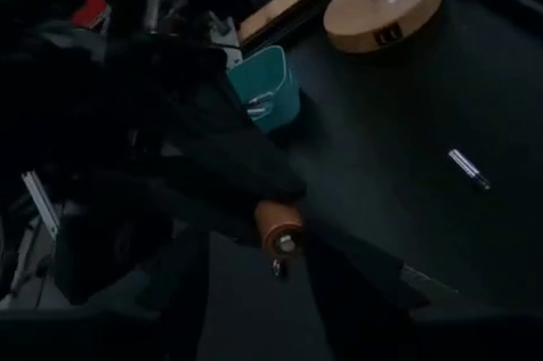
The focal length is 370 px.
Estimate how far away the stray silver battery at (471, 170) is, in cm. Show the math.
Actual span ≈ 4.2 cm
Edge pixels: (452, 149), (487, 189)
Span in the image = √((487 − 452)² + (189 − 149)²) = 53 px
Depth = focal length × actual span ÷ span in the image = 370 × 4.2 ÷ 53 = 29.3 cm
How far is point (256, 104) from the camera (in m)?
0.524
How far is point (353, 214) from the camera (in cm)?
34.1
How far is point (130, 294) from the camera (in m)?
0.063
